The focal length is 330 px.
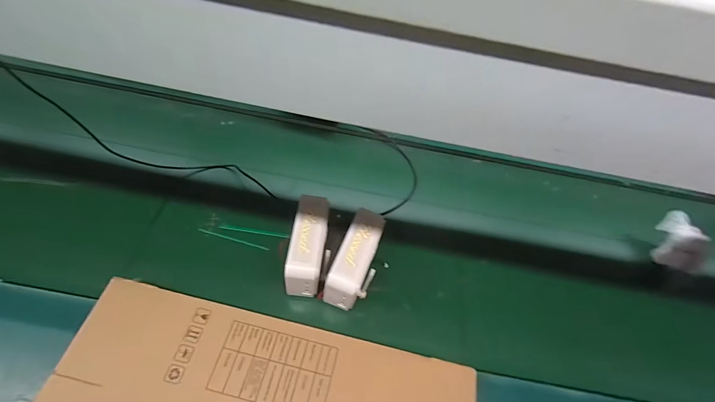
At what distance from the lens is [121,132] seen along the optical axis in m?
0.527

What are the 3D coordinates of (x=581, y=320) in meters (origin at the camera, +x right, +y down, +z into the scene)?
(0.455, 0.242, 0.667)

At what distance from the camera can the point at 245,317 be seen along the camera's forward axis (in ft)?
1.431

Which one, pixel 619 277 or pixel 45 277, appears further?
pixel 619 277

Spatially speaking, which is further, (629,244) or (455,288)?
(629,244)

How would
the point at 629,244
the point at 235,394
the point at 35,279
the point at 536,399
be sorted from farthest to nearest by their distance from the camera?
the point at 629,244 > the point at 35,279 > the point at 536,399 > the point at 235,394

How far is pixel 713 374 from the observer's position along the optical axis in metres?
0.560

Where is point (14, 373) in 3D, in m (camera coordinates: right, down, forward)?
(-0.401, 0.201, 0.385)

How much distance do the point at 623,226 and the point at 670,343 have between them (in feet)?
0.730

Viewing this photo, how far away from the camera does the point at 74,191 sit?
0.565 meters

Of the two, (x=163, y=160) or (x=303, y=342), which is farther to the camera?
(x=163, y=160)

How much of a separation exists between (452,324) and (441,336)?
0.025 m

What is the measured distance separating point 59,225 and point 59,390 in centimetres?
28.2

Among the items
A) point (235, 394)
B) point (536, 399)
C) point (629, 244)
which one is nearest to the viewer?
point (235, 394)

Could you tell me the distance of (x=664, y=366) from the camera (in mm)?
601

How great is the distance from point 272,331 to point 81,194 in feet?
1.398

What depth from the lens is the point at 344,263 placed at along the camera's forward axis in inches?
16.55

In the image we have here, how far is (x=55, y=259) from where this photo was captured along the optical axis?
0.539m

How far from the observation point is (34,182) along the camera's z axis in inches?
21.96

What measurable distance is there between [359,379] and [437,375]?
0.341 feet

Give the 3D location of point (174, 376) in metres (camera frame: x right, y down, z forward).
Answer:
(-0.220, 0.210, 0.394)

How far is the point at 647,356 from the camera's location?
616 millimetres

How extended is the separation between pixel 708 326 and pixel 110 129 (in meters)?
1.037
